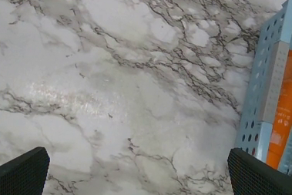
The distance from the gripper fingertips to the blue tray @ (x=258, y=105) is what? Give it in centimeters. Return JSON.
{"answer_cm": 19.6}
